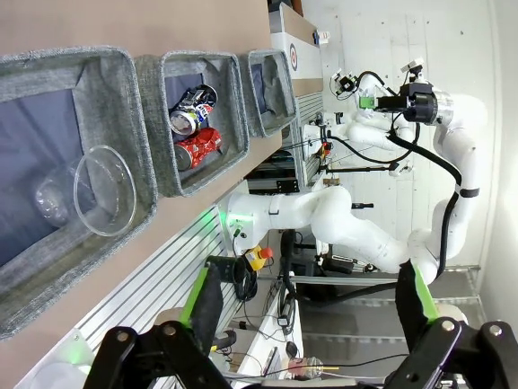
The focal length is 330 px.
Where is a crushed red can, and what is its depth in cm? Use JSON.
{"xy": [194, 147], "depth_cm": 55.0}
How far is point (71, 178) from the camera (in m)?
0.342
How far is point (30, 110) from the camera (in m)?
0.275
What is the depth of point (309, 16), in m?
3.527
